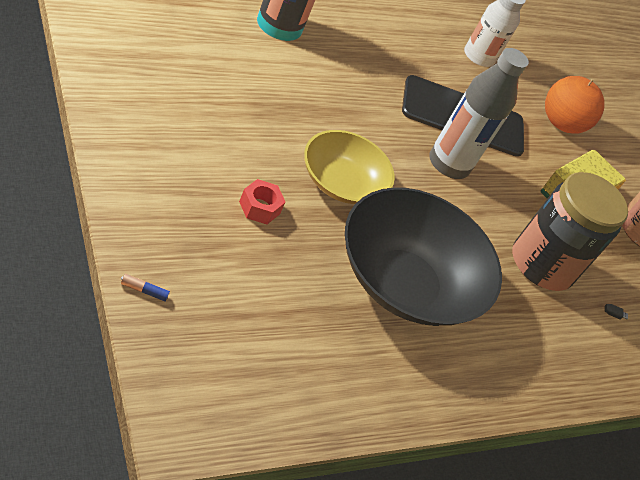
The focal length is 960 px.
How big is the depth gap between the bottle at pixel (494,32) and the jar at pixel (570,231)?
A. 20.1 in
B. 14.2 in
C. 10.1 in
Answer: C.
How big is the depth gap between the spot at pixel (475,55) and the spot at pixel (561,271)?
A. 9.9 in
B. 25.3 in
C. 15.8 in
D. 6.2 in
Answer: A.
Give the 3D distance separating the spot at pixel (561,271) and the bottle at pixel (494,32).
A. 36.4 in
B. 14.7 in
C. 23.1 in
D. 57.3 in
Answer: B.
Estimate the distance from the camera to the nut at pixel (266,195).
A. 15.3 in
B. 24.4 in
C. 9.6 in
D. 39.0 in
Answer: D.
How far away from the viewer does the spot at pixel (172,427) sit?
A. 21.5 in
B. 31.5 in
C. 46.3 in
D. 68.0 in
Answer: B.
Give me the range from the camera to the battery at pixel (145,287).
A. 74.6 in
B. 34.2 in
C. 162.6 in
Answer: B.
